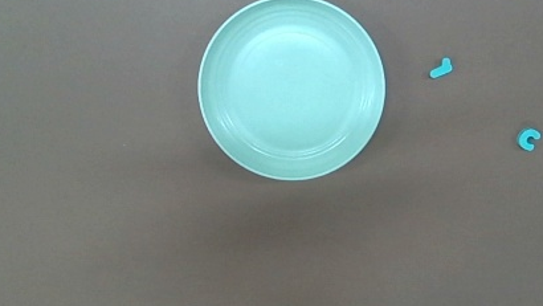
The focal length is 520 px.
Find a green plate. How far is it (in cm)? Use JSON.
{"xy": [293, 78], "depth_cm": 55.9}
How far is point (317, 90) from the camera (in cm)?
56.2
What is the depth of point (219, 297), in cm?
62.0
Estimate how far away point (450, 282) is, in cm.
62.4
